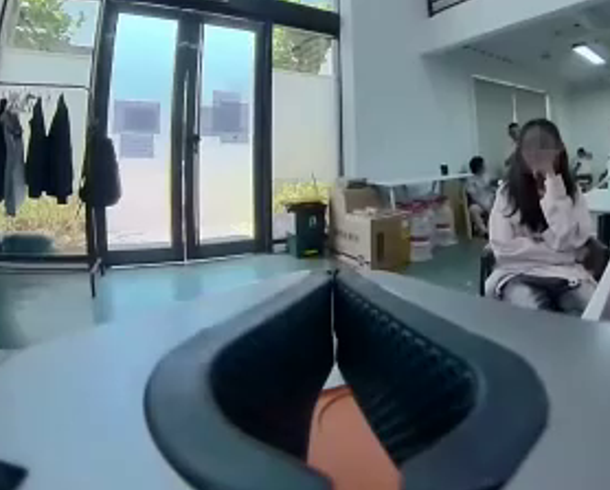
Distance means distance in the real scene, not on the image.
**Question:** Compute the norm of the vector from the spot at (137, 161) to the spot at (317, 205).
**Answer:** 172cm

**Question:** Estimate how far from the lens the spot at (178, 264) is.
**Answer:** 309cm

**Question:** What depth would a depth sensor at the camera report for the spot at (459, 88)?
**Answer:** 392cm

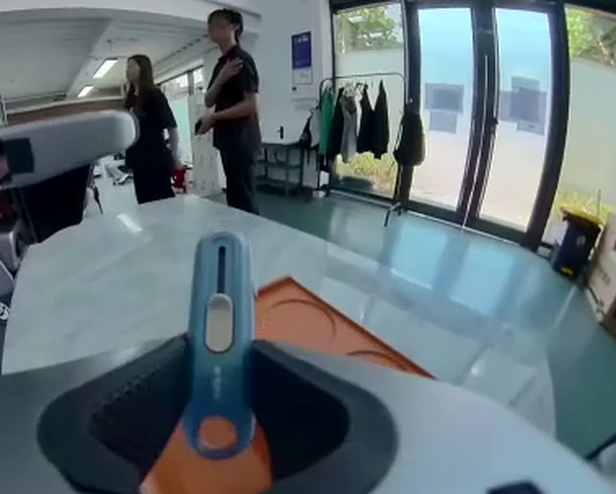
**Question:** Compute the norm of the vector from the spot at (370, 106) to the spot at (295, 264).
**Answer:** 252cm

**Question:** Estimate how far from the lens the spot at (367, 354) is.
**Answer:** 25cm

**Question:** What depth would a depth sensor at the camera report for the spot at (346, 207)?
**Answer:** 308cm

